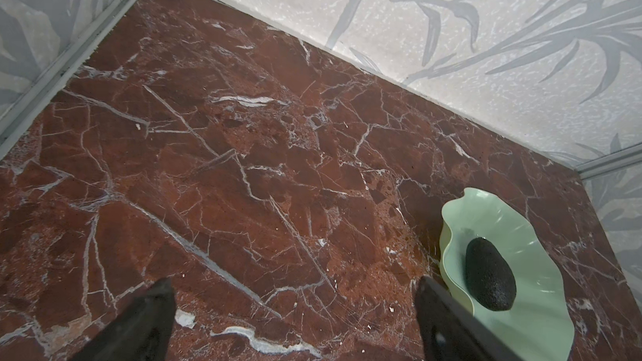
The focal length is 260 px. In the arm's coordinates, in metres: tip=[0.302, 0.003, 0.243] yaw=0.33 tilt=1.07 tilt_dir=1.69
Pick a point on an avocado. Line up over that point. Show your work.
Avocado: pixel (489, 277)
Where the gripper would land: (212, 312)
Offset right in the picture ≈ 0.373 m
Offset up in the picture ≈ 0.037 m
Picture right, in the arm's axes = (cos(yaw), sin(yaw)) = (cos(0.33), sin(0.33)) = (0.946, 0.324)
Picture up, in the arm's axes = (-sin(yaw), cos(yaw)) = (-0.324, 0.946)
Move = offset right × picture right + offset up × picture up = 0.373 × (0.946, 0.324) + 0.037 × (-0.324, 0.946) = (0.341, 0.156) m
New position = tip + move = (0.302, 0.003) + (0.341, 0.156) = (0.643, 0.159) m
Length of the move = √(0.341² + 0.156²) = 0.375 m
Already lined up (within 0.02 m)? 0.375 ≥ 0.02, so no
